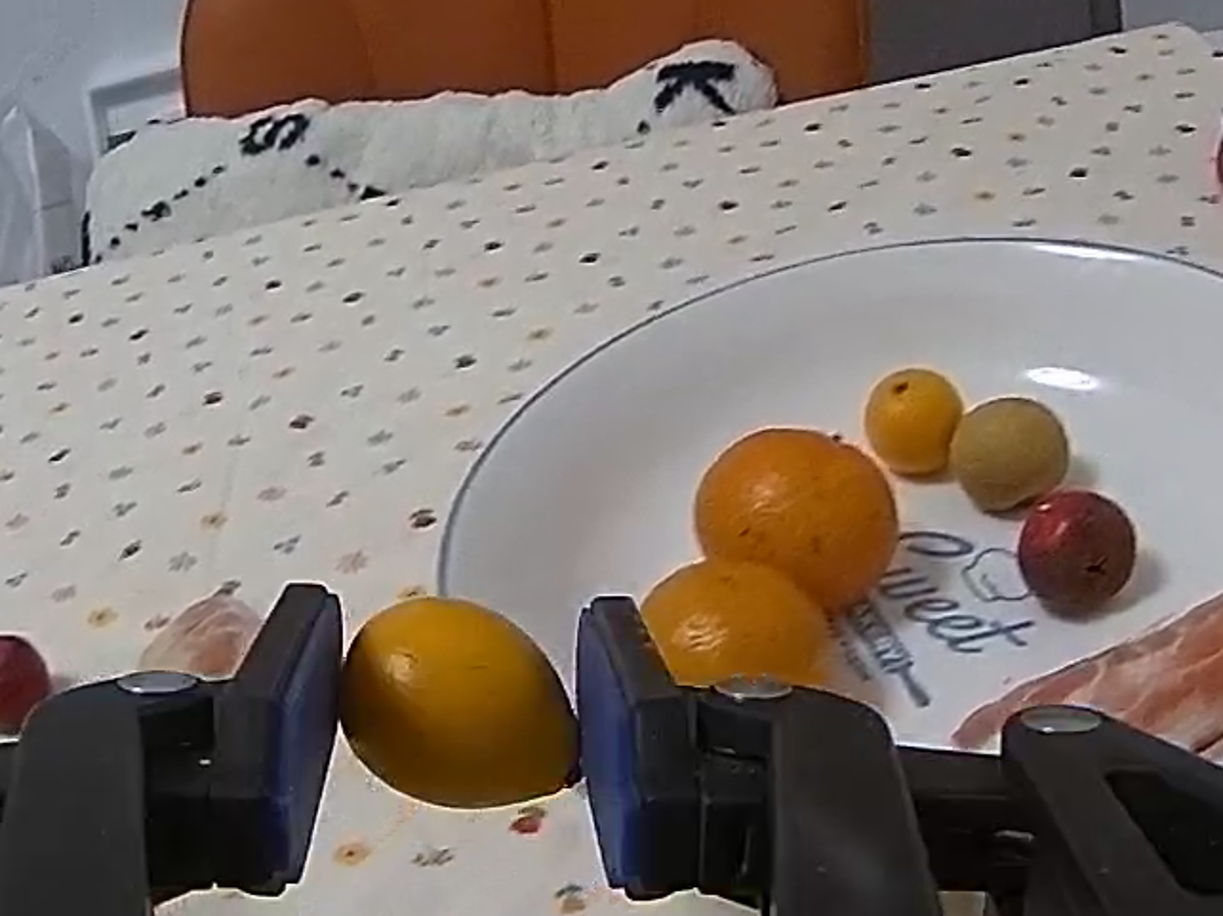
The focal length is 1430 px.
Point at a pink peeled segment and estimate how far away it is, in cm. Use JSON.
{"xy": [1172, 665], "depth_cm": 21.9}
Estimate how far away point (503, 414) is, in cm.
42.1
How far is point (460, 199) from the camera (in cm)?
58.6
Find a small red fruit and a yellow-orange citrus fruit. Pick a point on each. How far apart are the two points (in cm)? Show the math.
Small red fruit: pixel (1077, 551), depth ~ 26.8 cm
Yellow-orange citrus fruit: pixel (458, 703), depth ~ 12.3 cm
Offset across the image ~ 12.6 cm
Depth offset = 26.8 - 12.3 = 14.5 cm
Distance = sqrt(offset across the image**2 + depth offset**2) = sqrt(12.6**2 + 14.5**2) = 19.2 cm
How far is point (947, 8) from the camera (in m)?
1.79
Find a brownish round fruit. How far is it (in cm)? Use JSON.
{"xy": [1010, 456], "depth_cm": 30.3}
